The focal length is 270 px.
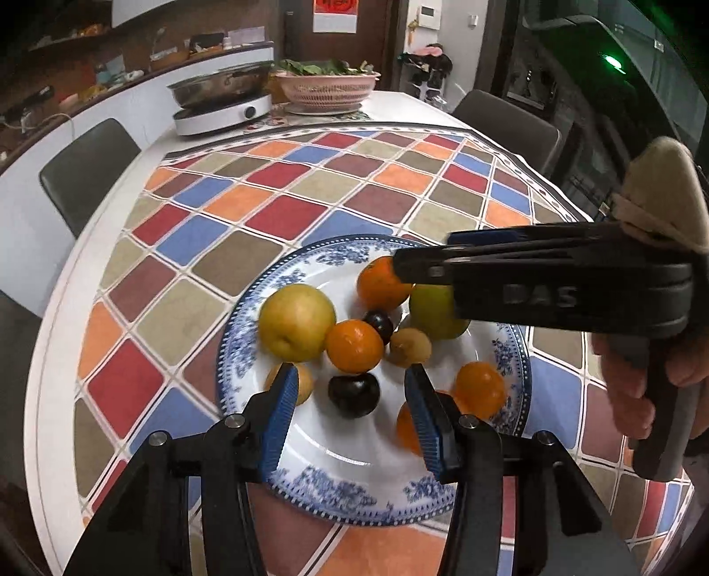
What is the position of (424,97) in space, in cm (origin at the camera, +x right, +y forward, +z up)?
(53.8, 153.9, 149.7)

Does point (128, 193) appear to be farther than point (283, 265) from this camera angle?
Yes

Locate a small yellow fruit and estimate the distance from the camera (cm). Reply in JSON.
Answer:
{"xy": [306, 383], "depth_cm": 14.9}

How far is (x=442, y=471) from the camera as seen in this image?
0.204 feet

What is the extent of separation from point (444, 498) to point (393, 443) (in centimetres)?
4.7

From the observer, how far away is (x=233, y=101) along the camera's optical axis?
43.1 cm

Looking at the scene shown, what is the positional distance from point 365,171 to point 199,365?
12.24 inches

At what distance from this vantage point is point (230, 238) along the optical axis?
0.252m

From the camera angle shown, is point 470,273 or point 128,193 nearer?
point 470,273

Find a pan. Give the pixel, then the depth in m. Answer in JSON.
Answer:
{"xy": [222, 84], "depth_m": 0.380}

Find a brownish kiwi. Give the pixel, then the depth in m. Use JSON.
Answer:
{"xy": [410, 347], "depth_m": 0.162}

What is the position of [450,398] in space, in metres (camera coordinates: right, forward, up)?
(0.036, 0.090, -0.036)

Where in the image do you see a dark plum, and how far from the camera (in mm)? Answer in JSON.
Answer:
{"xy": [353, 395], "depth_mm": 142}

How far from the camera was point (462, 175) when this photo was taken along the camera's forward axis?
1.198ft

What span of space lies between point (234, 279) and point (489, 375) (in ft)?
0.683

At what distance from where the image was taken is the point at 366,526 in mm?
108

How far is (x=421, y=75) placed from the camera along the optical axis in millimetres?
1418

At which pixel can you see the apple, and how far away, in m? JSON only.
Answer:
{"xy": [432, 313], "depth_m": 0.166}

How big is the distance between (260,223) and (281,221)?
0.023m

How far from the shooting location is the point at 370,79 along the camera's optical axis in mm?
458

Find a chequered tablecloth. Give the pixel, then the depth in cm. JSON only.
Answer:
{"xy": [275, 208], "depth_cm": 28.3}

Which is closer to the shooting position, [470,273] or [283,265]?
[470,273]

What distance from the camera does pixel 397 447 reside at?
5.66 inches
